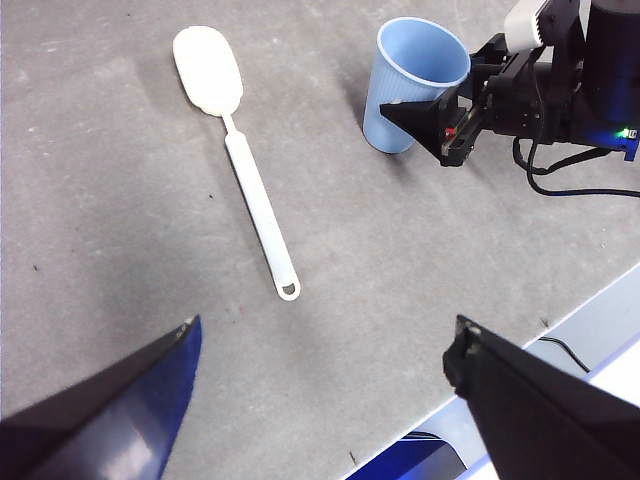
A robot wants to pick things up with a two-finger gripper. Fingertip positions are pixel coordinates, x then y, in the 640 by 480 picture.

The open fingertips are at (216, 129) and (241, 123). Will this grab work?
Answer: Yes

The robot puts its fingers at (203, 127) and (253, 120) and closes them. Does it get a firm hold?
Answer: Yes

